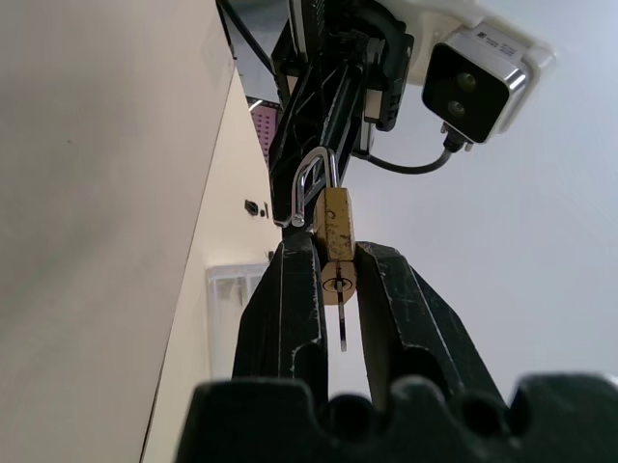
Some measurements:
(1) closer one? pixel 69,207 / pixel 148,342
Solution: That would be pixel 69,207.
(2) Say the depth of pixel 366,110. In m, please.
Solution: 0.179 m, roughly.
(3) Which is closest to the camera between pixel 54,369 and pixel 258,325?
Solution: That's pixel 258,325.
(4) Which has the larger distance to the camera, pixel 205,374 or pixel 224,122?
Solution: Pixel 224,122 sits farther back.
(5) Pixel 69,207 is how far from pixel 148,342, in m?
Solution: The distance is about 0.123 m.
